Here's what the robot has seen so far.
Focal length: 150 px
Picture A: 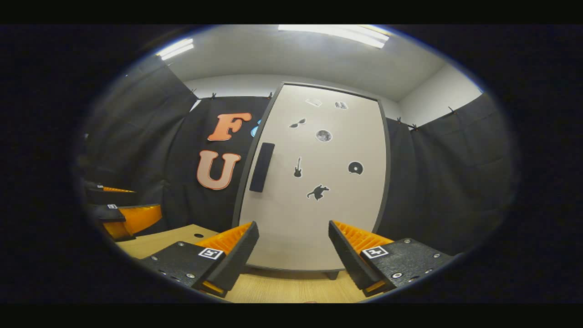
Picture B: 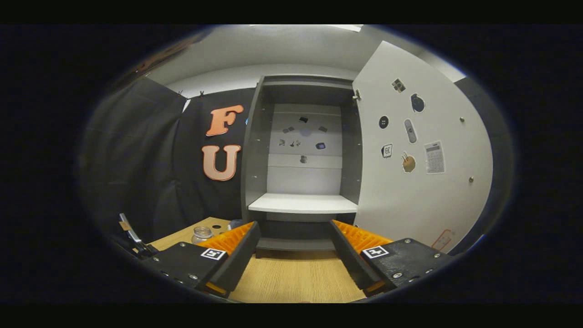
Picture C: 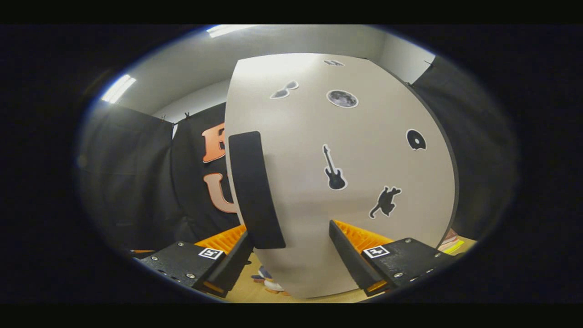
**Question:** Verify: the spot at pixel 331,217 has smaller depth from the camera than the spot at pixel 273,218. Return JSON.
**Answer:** {"result": false}

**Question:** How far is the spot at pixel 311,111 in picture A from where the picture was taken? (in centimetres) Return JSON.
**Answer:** {"result_cm": 43.6}

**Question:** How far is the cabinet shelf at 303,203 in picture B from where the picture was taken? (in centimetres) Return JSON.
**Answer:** {"result_cm": 52.4}

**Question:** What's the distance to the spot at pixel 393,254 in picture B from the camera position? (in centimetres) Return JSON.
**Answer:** {"result_cm": 5.5}

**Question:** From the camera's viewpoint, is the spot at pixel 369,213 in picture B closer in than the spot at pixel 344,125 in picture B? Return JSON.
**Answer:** {"result": true}

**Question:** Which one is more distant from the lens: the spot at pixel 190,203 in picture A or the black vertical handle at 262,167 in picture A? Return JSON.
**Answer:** {"result": "spot at pixel 190,203 in picture A"}

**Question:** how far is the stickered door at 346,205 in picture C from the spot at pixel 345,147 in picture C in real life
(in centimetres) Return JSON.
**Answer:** {"result_cm": 8.0}

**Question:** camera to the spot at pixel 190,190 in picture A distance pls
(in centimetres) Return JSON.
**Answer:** {"result_cm": 77.6}

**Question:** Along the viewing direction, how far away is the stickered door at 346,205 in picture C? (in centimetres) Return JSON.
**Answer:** {"result_cm": 15.6}

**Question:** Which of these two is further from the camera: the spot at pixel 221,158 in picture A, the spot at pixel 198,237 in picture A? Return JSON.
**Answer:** {"result": "spot at pixel 221,158 in picture A"}

